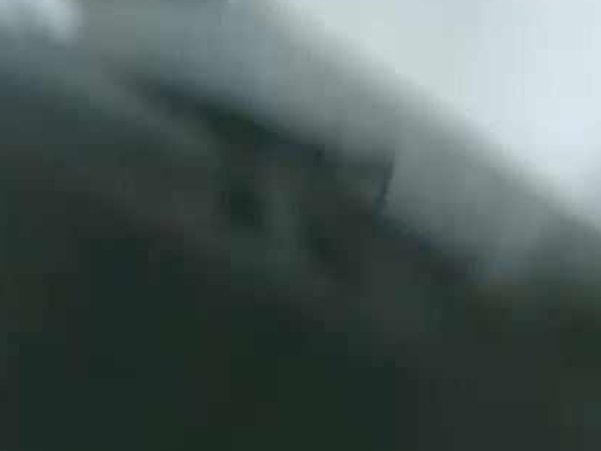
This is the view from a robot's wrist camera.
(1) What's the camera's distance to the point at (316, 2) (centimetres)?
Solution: 69.6 centimetres
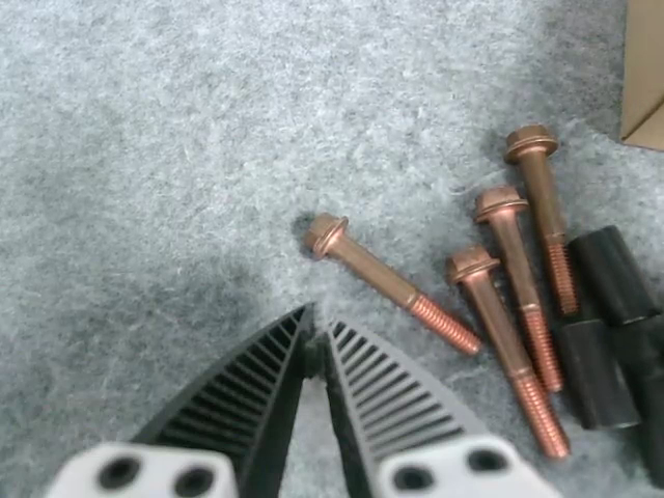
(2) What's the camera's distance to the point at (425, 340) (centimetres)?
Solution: 16.7 centimetres
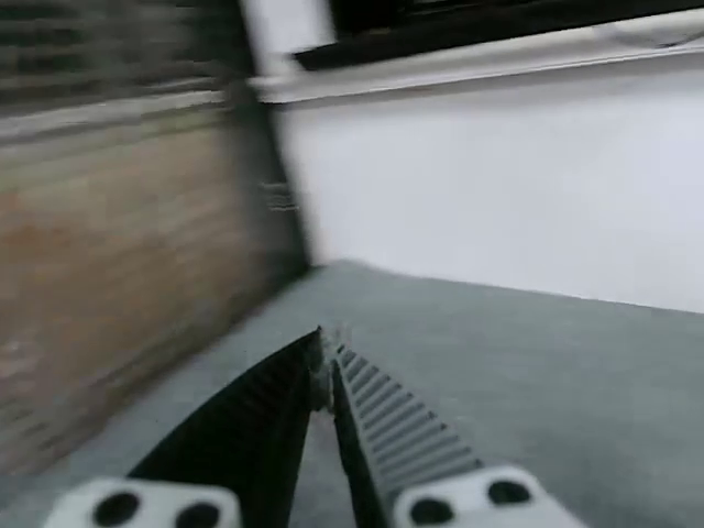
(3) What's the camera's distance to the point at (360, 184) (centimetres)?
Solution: 67.1 centimetres
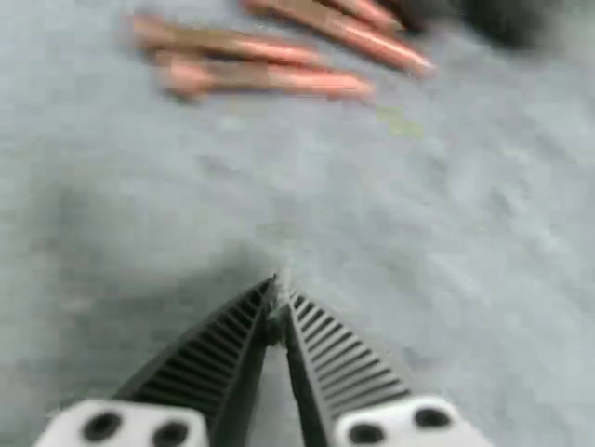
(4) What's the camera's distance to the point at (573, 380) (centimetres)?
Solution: 12.5 centimetres
